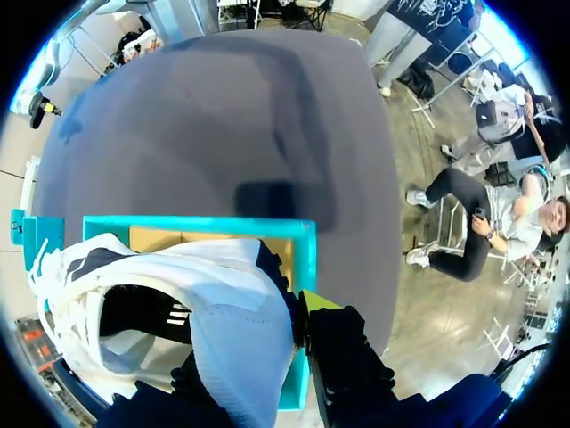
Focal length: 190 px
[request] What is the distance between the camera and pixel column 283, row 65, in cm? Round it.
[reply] 37
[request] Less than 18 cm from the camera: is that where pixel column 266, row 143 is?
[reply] nope
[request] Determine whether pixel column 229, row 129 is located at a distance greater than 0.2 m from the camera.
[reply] yep
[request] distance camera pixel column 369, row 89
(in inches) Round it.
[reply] 15
